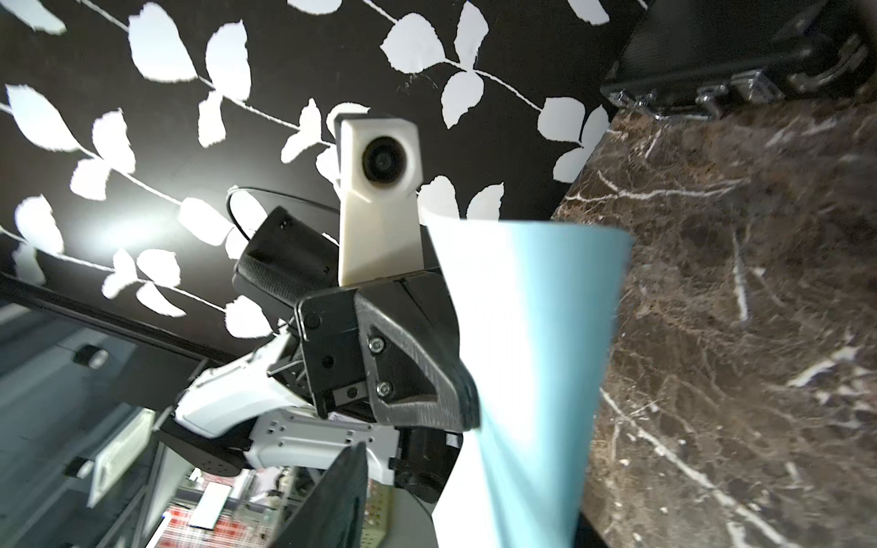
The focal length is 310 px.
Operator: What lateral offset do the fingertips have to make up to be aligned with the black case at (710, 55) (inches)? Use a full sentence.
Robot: In the left-right direction, the black case at (710, 55) is displaced from the claw by 11 inches to the right.
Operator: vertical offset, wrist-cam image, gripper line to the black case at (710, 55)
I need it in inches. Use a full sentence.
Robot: The gripper's vertical error to the black case at (710, 55), expressed in its own frame, is 6 inches up.
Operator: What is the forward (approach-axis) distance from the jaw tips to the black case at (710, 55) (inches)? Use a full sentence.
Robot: Along the tool axis, the black case at (710, 55) sits beyond the tool tip by 12 inches.
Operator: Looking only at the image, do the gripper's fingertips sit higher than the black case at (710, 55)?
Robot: No.
